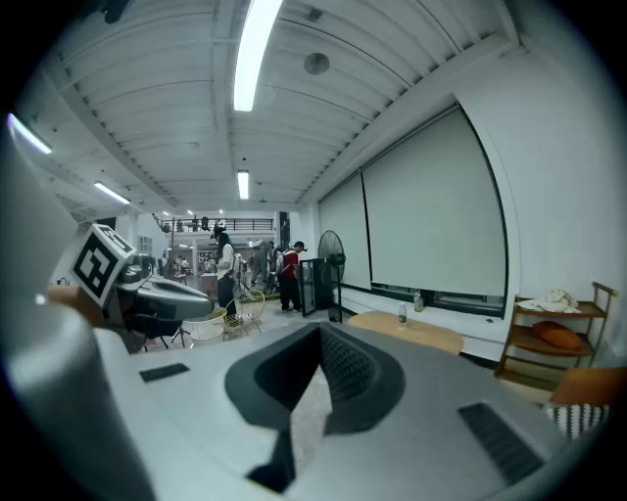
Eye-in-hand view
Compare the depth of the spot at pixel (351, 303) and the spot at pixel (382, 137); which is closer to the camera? The spot at pixel (382, 137).
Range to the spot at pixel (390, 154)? 6.0ft.
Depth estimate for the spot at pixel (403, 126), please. 4.6ft.
